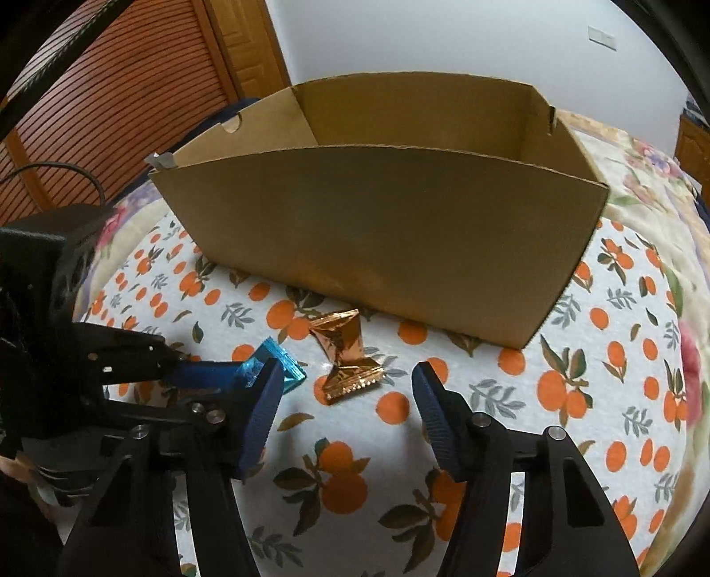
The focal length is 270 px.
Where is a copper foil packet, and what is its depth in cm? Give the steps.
Location: (336, 331)
Edges: (319, 341), (360, 334)
Span in pixels = sqrt((360 - 319)^2 + (341 - 334)^2) = 42 px
Physical span ≈ 2.9 cm
Depth = focal length * physical span / span in pixels = 270 * 2.9 / 42 = 18.6 cm
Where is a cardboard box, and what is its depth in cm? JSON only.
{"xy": [442, 201], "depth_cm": 9.7}
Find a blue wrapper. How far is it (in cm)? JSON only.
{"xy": [270, 349], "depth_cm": 17.1}
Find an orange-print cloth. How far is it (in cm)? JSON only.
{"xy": [346, 492], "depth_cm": 12.5}
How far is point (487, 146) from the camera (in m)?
0.252
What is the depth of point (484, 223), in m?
0.095
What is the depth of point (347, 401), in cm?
16.0
